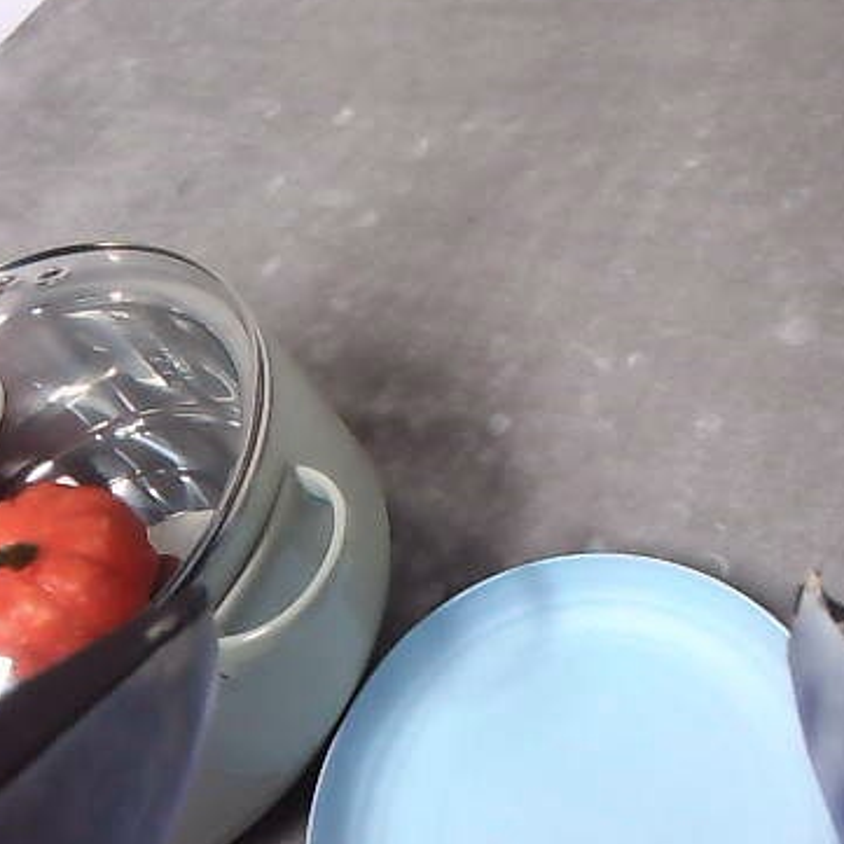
Seen from the wrist camera, the pumpkin is offset from the fingertips by 16.9 cm to the left.
In the gripper's forward direction, the gap from the tips to the pumpkin measures 23.0 cm.
